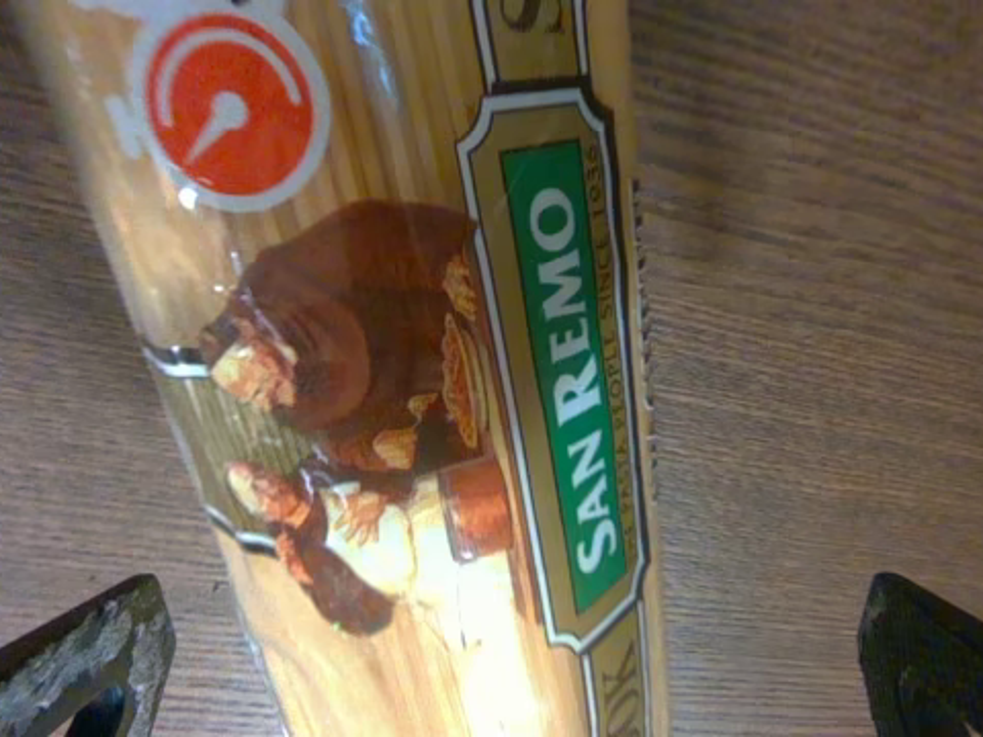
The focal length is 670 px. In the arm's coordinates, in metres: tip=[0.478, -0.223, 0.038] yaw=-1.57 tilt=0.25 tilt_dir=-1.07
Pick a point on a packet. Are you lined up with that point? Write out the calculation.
Packet: pixel (355, 156)
Spot straight below the gripper: (519, 610)
Offset right in the image ≈ -0.018 m
Offset up in the image ≈ 0.062 m
Image right, in the arm's axes = (cos(yaw), sin(yaw)) = (cos(-1.57), sin(-1.57)) = (0.001, -1.000)
Image up, in the arm's axes = (-sin(yaw), cos(yaw)) = (1.000, 0.001)
Move = offset right × image right + offset up × image up = -0.018 × (0.001, -1.000) + 0.062 × (1.000, 0.001) = (0.062, 0.018) m
Target = tip + move = (0.478, -0.223) + (0.062, 0.018) = (0.540, -0.205) m
Distance to move = √(0.062² + 0.018²) = 0.065 m
Lined up (within 0.02 m)? 0.065 ≥ 0.02, so no
